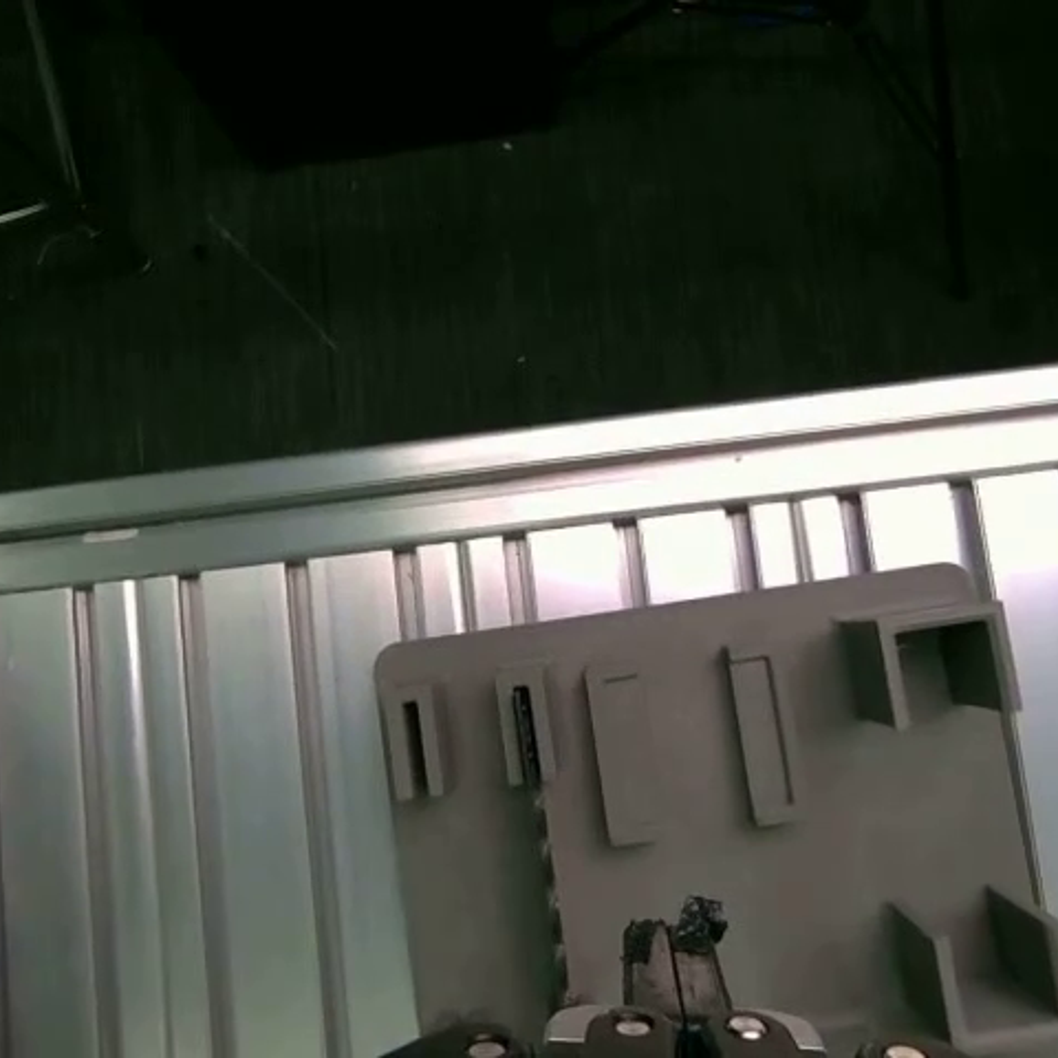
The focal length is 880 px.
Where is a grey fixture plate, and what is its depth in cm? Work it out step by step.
Location: (790, 754)
Edge pixels: (404, 896), (1019, 806)
Size in pixels = sqrt((1019 - 404)^2 + (896 - 806)^2) = 622 px
True size: about 20.9 cm
Depth = focal length * true size / size in pixels = 880 * 20.9 / 622 = 29.6 cm
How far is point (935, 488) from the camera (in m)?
0.30
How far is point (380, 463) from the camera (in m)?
0.31
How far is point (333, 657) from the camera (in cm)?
30.2
